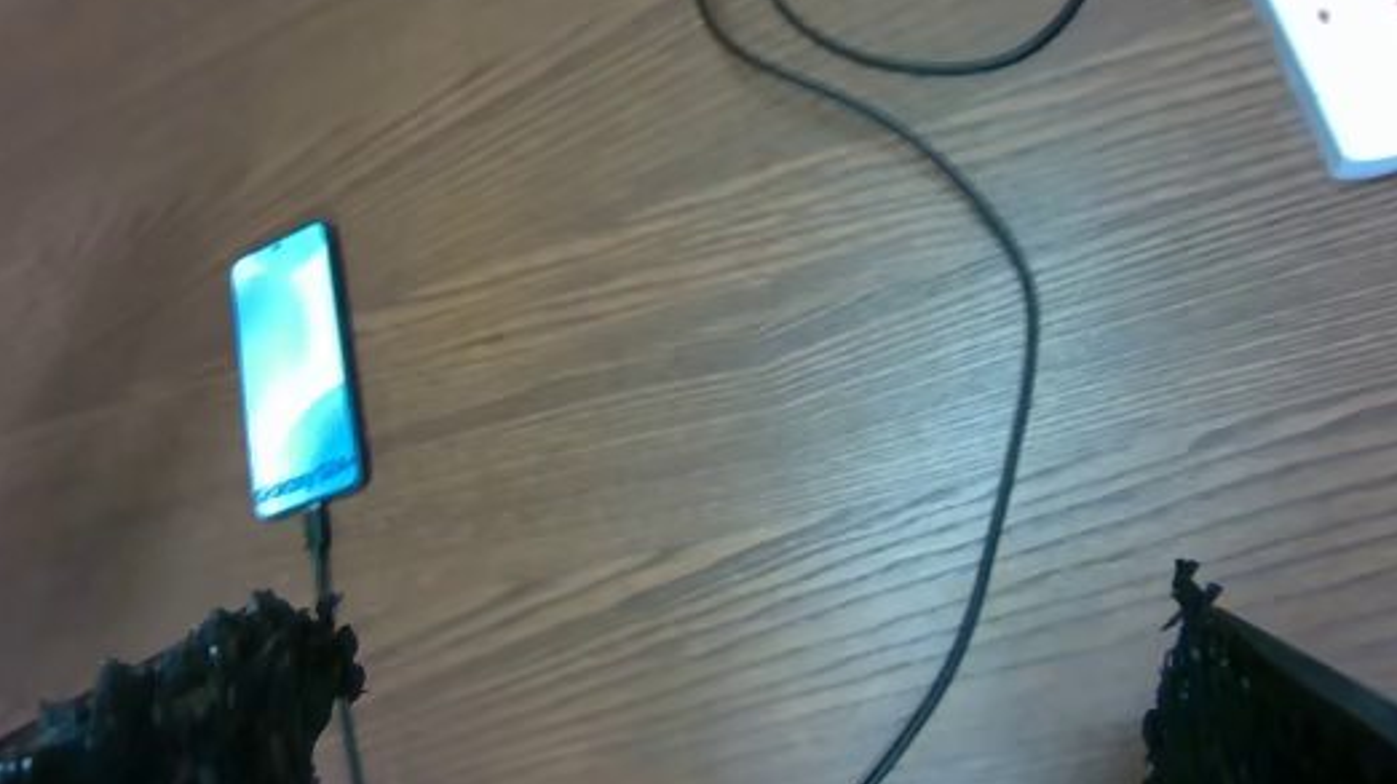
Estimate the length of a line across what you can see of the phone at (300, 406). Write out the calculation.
Real size ≈ 15.7 cm
Opposite edges: (282, 237), (311, 503)
Size in the image = √((311 − 282)² + (503 − 237)²) = 268 px
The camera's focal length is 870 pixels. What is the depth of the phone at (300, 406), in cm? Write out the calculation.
Depth = focal length × real size ÷ size in the image = 870 × 15.7 ÷ 268 = 51.0 cm
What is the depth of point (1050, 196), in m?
0.372
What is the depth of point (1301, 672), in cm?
7.5
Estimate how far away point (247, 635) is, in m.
0.081
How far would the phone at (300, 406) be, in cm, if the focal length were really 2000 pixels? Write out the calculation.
Depth = focal length × real size ÷ size in the image = 2000 × 15.7 ÷ 268 = 117.2 cm
